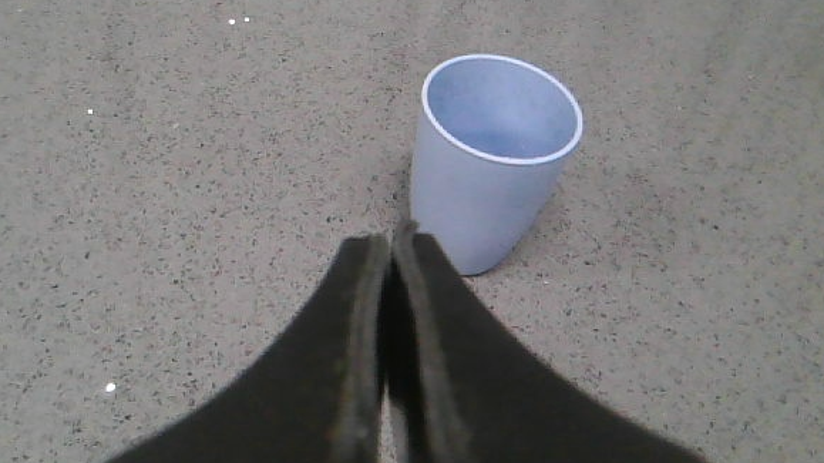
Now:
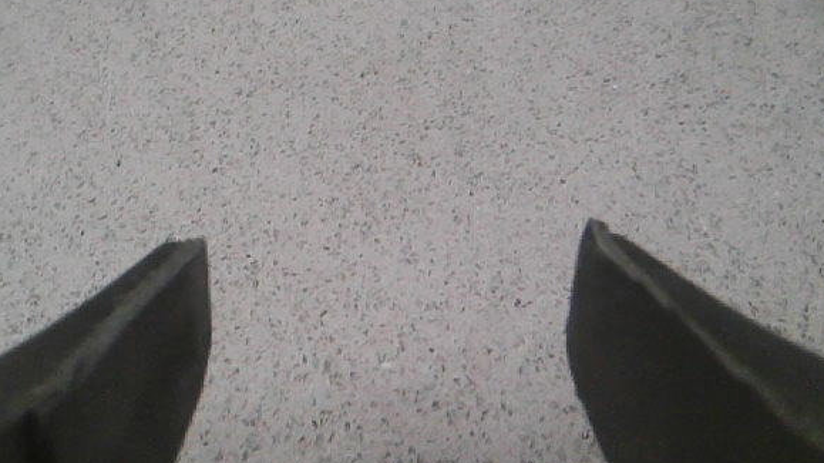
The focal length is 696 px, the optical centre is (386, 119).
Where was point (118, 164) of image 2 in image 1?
[87, 257]
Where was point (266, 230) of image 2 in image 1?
[213, 353]
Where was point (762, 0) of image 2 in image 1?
[680, 232]
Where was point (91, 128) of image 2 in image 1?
[69, 216]
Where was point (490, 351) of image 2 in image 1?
out of view
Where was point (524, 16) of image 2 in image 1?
hidden
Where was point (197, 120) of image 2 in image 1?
[170, 230]
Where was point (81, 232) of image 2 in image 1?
[38, 318]
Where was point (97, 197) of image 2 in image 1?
[60, 286]
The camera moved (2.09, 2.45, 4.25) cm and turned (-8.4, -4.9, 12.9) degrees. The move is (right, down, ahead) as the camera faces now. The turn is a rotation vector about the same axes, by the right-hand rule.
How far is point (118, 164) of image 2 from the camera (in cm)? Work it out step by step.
Same point in image 1: (87, 257)
Lens distortion: small
With the camera's turn undone = (87, 257) rotated by (8.4, 4.9, -12.9) degrees = (186, 205)
Parallax in x = 186 - 118 = 68 px
Pixels from centre = 186 - 386 = -200 px
Depth = (focal length * move right - pixels from centre * move ahead) / parallax = (696 * 2.09 - (-200) * 4.25) / 68 = (1454.64 - (-850)) / 68 = 2304.64 / 68 = 33.9 cm
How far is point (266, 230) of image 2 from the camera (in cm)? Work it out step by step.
Same point in image 1: (213, 353)
Lens distortion: small
With the camera's turn undone = (213, 353) rotated by (8.4, 4.9, -12.9) degrees = (322, 266)
Parallax in x = 322 - 266 = 56 px
Pixels from centre = 322 - 386 = -64 px
Depth = (focal length * move right - pixels from centre * move ahead) / parallax = (696 * 2.09 - (-64) * 4.25) / 56 = (1454.64 - (-272)) / 56 = 1726.64 / 56 = 30.8 cm
